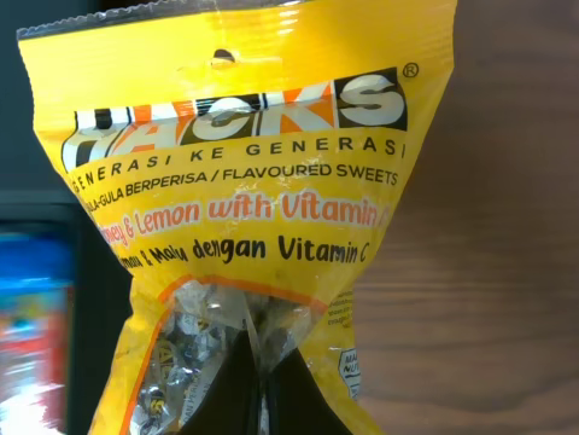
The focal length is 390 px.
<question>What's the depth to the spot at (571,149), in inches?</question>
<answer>Roughly 10.4 inches from the viewpoint.</answer>
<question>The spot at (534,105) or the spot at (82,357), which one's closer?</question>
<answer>That would be the spot at (82,357).</answer>
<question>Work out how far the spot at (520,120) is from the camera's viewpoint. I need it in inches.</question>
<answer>It's 10.5 inches away.</answer>
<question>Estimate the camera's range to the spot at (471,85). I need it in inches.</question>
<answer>About 10.7 inches.</answer>
